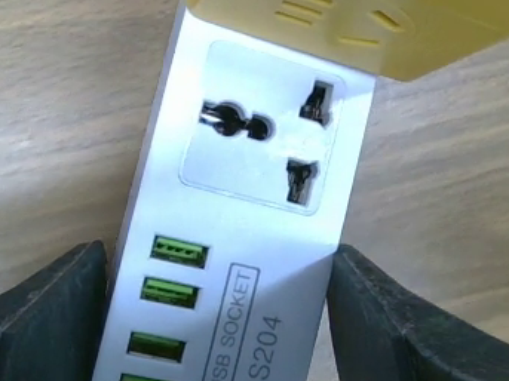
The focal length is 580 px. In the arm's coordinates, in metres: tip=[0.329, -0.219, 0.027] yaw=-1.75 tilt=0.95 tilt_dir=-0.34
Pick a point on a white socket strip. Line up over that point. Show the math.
White socket strip: at (242, 184)
Going straight down, the gripper lands at: (215, 255)
Gap right in the picture ≈ 0.002 m
Gap up in the picture ≈ 0.018 m
Picture right, in the arm's axes = (cos(yaw), sin(yaw)) = (cos(-1.75), sin(-1.75)) = (-0.178, -0.984)
Picture up, in the arm's axes = (-sin(yaw), cos(yaw)) = (0.984, -0.178)
Move = gap right × picture right + gap up × picture up = 0.002 × (-0.178, -0.984) + 0.018 × (0.984, -0.178) = (0.017, -0.005) m
Target = tip + move = (0.329, -0.219) + (0.017, -0.005) = (0.346, -0.224) m
Length of the move = √(0.017² + (-0.005)²) = 0.018 m
Lined up before moving (within 0.02 m)? 0.018 < 0.02, so yes
